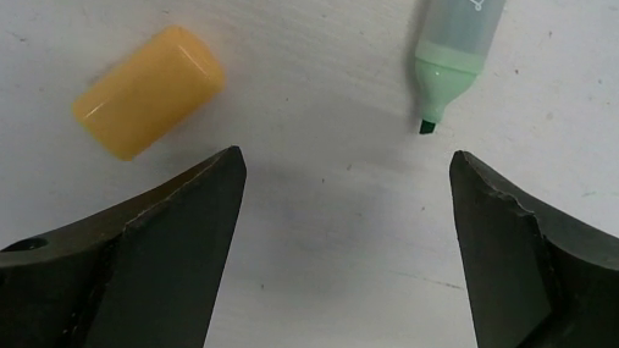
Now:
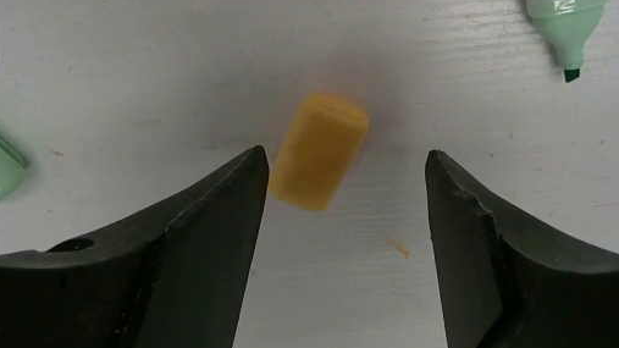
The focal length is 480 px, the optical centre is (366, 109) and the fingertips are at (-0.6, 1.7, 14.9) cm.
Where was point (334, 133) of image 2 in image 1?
[184, 79]
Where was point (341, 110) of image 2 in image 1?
[202, 59]
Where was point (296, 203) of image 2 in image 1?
[100, 139]
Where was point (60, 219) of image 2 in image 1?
out of view
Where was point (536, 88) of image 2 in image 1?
[390, 129]
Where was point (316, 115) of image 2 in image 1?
[173, 53]
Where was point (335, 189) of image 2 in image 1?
[153, 141]
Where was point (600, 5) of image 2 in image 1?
[474, 73]
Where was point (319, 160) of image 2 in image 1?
[153, 101]
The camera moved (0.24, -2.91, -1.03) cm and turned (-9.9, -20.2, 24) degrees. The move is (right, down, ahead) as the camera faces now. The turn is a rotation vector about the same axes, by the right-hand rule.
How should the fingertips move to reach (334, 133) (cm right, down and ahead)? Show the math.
Match in image 1: (184, 79)
Lens distortion: small
Corrected for the turn = (184, 79) rotated by (9.9, 20.2, -24) degrees = (342, 40)
Disparity in y = 40 − 133 = -93 px
Pixels from centre = 40 − 109 = -69 px
Depth = (focal length × move down − pixels from centre × move ahead) ÷ disparity = (480 × (-2.91) − (-69) × (-1.03)) ÷ (-93) = (-1396.8 − 71.07) ÷ (-93) = -1467.87 ÷ (-93) = 15.8 cm
Right of the camera = (x − centre x) × depth ÷ focal length = (334 − 366) × 15.8 ÷ 480 = -1.1 cm
Down from the camera = (y − centre y) × depth ÷ focal length = (133 − 109) × 15.8 ÷ 480 = 0.8 cm
Offset = (right, down, depth) − fingertips = (-1.1, 0.8, 15.8) − (-0.6, 1.7, 14.9) = (-0.5, -0.9, 0.9) cm
Would closing now pinch that exact spot? maybe
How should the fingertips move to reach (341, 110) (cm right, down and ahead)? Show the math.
Match in image 1: (202, 59)
Lens distortion: small
Corrected for the turn = (202, 59) rotated by (9.9, 20.2, -24) degrees = (349, 15)
Disparity in y = 15 − 110 = -95 px
Pixels from centre = 15 − 109 = -94 px
Depth = (focal length × move down − pixels from centre × move ahead) ÷ disparity = (480 × (-2.91) − (-94) × (-1.03)) ÷ (-95) = (-1396.8 − 96.82) ÷ (-95) = -1493.62 ÷ (-95) = 15.7 cm
Right of the camera = (x − centre x) × depth ÷ focal length = (341 − 366) × 15.7 ÷ 480 = -0.8 cm
Down from the camera = (y − centre y) × depth ÷ focal length = (110 − 109) × 15.7 ÷ 480 = 0.0 cm
Offset = (right, down, depth) − fingertips = (-0.8, 0.0, 15.7) − (-0.6, 1.7, 14.9) = (-0.2, -1.7, 0.8) cm
Would closing now pinch that exact spot? no
